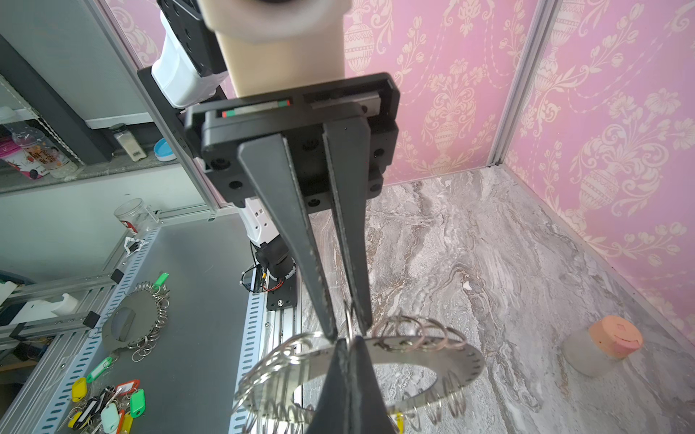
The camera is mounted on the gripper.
Prompt: Find which of the spot at pixel (573, 332) and the spot at pixel (586, 202) lies farther from the camera.
Response: spot at pixel (586, 202)

Prompt: Tell me which of the spot at pixel (151, 336) and the spot at pixel (76, 282) is more distant from the lens.
Response: spot at pixel (76, 282)

Prompt: Could you estimate how much farther the spot at pixel (176, 227) is from the camera than the spot at pixel (477, 226) in centimetres?
Response: 11.8

Prompt: Please report the distance between the lens and the spot at pixel (64, 71). Measure in centimetres.
Response: 67.0

